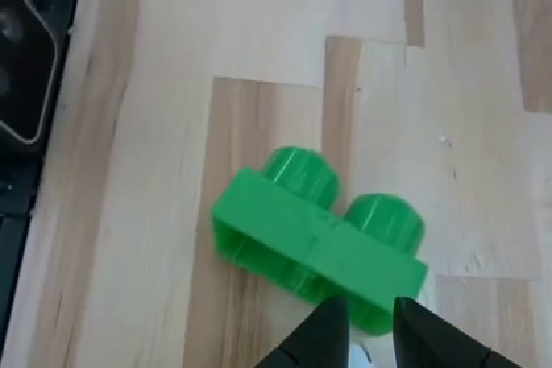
| distance, fingertips to the green two-stud brick at pixel (x=319, y=244) (mm) | 26 |
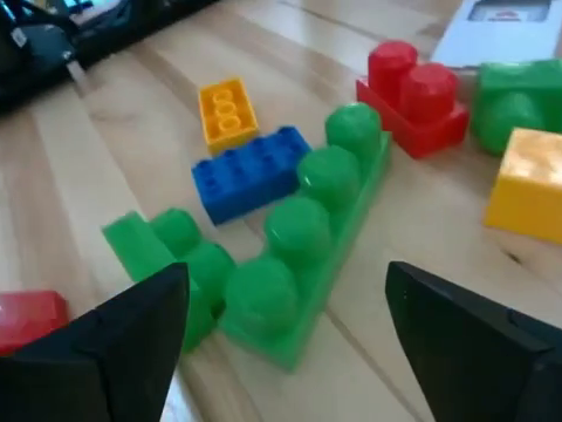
| distance, fingertips to the yellow brick at pixel (x=555, y=181) (mm) | 111 |
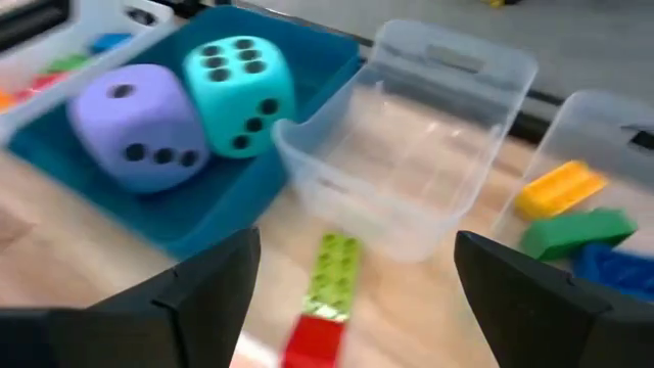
| distance, fingertips to the lime brick at pixel (x=332, y=275) (mm) | 146 |
